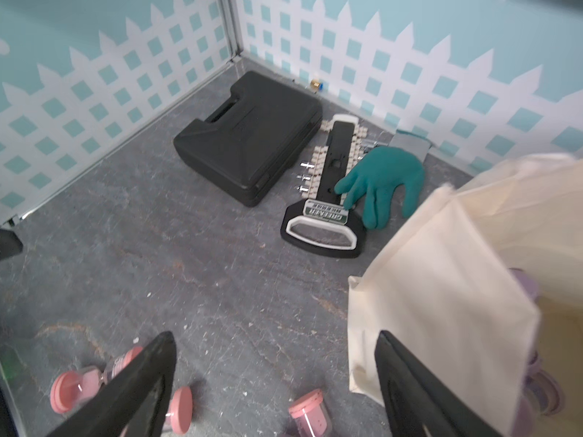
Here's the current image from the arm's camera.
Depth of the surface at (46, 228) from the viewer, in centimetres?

The surface at (46, 228) is at a depth of 42.6 cm.

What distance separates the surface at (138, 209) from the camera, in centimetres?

Measured from the camera, the surface at (138, 209) is 44.0 cm away.

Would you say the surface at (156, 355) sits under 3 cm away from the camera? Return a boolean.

False

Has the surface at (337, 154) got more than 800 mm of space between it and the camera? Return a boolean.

False

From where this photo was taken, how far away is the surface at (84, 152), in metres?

The depth of the surface at (84, 152) is 0.534 m.

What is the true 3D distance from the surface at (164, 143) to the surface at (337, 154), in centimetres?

The surface at (164, 143) and the surface at (337, 154) sit about 36.8 cm from each other.

